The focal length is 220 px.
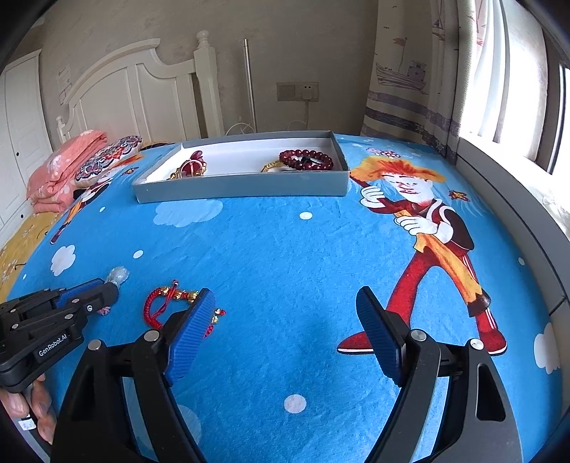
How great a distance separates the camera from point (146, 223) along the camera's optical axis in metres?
0.232

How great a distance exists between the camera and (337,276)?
0.164 meters

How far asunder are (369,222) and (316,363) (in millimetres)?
146

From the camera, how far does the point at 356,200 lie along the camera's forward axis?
9.49 inches

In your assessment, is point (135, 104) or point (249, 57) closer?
point (249, 57)

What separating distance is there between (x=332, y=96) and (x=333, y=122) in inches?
4.62

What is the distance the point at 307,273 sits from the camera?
0.554 feet

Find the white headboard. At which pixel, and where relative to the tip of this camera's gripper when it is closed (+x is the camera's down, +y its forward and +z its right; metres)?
(135, 96), offset (-0.761, 0.641, -0.787)

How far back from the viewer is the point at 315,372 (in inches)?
4.41

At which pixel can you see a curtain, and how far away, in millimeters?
[403,71], 417 millimeters

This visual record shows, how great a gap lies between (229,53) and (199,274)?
97.4 cm

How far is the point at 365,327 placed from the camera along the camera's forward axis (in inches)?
3.86

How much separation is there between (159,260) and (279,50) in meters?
0.919

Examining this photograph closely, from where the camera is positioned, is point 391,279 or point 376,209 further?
point 376,209

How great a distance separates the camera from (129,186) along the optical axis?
12.75 inches

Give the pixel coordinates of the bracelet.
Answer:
(164, 301)

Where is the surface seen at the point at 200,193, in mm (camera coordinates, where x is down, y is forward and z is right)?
(-52, 254, -106)

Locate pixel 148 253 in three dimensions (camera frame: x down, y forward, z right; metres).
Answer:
(0.018, 0.194, -0.142)

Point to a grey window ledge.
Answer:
(517,221)

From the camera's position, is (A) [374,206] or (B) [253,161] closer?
(A) [374,206]

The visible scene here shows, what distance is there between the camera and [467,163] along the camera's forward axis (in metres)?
0.281
